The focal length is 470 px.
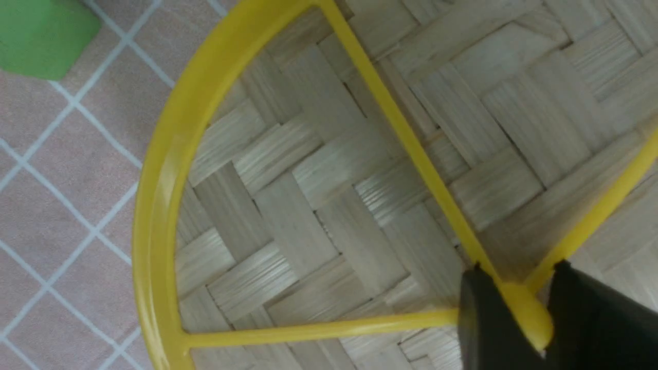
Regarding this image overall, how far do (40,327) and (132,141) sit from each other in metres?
0.113

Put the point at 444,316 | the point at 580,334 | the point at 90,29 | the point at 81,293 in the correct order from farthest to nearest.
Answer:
the point at 81,293 → the point at 90,29 → the point at 444,316 → the point at 580,334

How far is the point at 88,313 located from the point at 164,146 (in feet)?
0.482

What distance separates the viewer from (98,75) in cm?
23.1

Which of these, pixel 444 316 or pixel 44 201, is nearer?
pixel 444 316

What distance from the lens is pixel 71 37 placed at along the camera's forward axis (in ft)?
0.713

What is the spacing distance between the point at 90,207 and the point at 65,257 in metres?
0.030

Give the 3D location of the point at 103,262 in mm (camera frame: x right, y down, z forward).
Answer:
(-121, 35, 241)

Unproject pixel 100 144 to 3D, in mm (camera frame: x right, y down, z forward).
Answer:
(-119, -24, 234)

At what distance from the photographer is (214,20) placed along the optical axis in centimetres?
22.1

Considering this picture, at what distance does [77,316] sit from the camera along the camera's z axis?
246mm

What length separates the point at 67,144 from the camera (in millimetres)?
236

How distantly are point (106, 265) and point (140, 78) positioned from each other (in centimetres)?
9.7

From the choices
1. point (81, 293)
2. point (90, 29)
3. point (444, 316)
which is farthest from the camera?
point (81, 293)

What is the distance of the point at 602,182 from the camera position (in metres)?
0.135

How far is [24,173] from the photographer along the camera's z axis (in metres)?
0.238

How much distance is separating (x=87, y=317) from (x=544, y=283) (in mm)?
224

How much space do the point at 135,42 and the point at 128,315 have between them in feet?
0.452

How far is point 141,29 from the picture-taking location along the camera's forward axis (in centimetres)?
22.6

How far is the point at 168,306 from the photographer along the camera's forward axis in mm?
158

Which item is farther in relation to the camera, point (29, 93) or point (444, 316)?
point (29, 93)

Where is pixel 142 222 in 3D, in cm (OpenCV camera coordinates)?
(-6.4, 1.0, 15.3)

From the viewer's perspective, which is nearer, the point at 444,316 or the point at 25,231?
the point at 444,316
